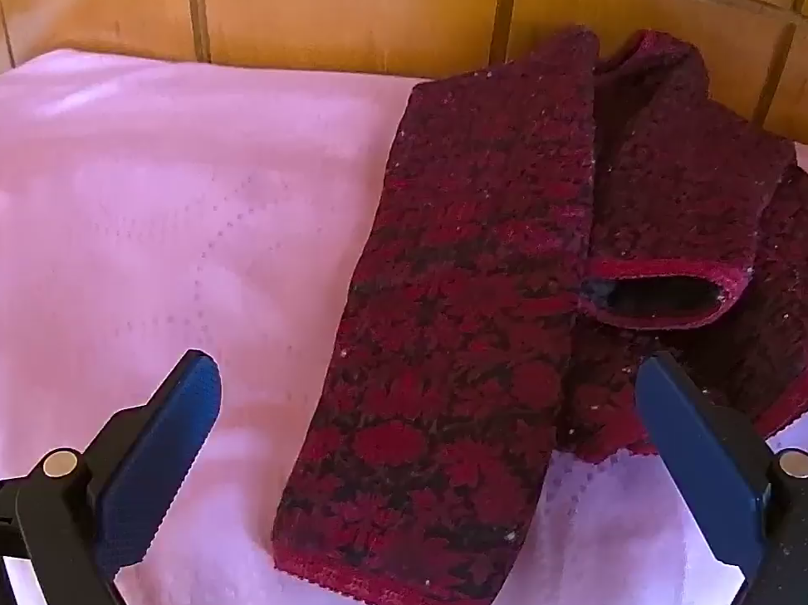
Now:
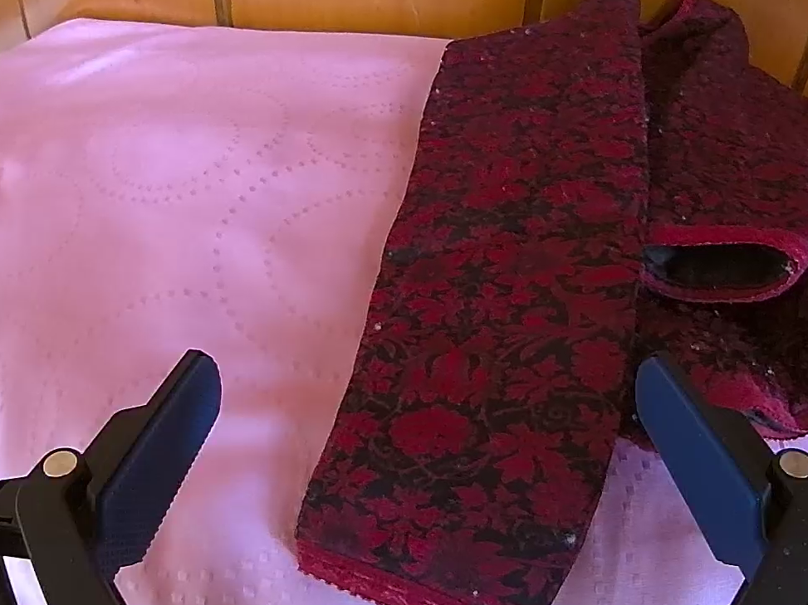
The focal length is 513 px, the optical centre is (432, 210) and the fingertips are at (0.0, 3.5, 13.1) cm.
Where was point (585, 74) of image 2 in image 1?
[540, 117]
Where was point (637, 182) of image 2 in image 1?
[579, 221]
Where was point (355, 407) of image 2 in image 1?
[323, 423]
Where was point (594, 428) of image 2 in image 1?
[530, 440]
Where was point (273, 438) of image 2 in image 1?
[249, 453]
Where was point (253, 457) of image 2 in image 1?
[232, 470]
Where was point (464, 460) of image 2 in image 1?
[417, 467]
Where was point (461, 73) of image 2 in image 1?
[425, 116]
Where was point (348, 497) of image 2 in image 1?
[316, 502]
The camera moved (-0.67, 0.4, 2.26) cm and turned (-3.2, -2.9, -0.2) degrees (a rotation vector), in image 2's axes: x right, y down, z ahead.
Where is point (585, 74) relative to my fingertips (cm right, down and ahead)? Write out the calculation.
Match in image 1: (540, 117)
Lens distortion: too large to triangulate
Depth by eye: about 29.6 cm
Right of the camera: about 9.4 cm
Down from the camera: about -8.4 cm
Offset = (right, down, depth) - fingertips = (9.4, -8.4, 29.6) - (0.0, 3.5, 13.1) = (9.4, -11.9, 16.5) cm
Between the fingers? no
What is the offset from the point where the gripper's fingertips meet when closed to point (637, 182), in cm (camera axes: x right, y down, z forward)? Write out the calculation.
Match in image 1: (579, 221)
Lens distortion: too large to triangulate
Depth by eye: about 21.1 cm
Right of the camera: about 8.9 cm
Down from the camera: about -1.3 cm
Offset = (right, down, depth) - fingertips = (8.9, -1.3, 21.1) - (0.0, 3.5, 13.1) = (8.9, -4.8, 8.0) cm
Between the fingers? no
